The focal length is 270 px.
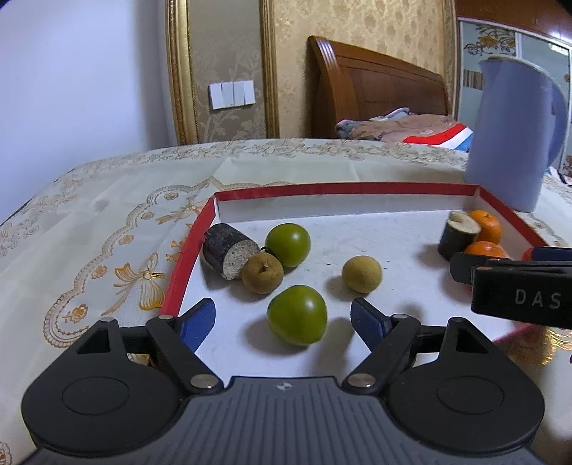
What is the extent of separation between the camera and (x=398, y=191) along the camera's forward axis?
0.264 m

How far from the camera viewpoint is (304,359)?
0.143 meters

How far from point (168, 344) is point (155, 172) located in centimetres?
42.1

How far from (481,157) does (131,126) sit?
93.3 cm

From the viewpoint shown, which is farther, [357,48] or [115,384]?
[357,48]

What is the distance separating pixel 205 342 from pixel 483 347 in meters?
0.147

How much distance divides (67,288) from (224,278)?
16.2 centimetres

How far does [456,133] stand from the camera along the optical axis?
1277 millimetres

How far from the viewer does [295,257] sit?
0.195 m

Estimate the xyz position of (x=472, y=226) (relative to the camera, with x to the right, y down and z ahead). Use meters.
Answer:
(0.161, -0.009, 0.187)

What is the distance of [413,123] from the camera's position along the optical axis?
1.186 metres

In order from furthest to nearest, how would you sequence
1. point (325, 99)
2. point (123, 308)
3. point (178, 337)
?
point (325, 99)
point (123, 308)
point (178, 337)

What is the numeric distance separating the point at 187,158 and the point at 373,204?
36.8cm

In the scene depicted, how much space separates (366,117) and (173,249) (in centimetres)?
126.1

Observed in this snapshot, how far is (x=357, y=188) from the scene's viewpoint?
26.1cm

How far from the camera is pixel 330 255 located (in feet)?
0.721

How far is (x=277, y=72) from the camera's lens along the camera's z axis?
93.7cm

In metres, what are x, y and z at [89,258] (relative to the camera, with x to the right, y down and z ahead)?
(-0.200, 0.022, 0.223)

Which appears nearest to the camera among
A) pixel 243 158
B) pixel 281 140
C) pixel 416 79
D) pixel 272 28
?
pixel 243 158

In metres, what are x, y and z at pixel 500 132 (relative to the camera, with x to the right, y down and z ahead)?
(0.318, -0.153, 0.272)

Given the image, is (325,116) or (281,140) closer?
(281,140)

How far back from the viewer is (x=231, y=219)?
0.259m

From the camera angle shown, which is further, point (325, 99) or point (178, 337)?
point (325, 99)
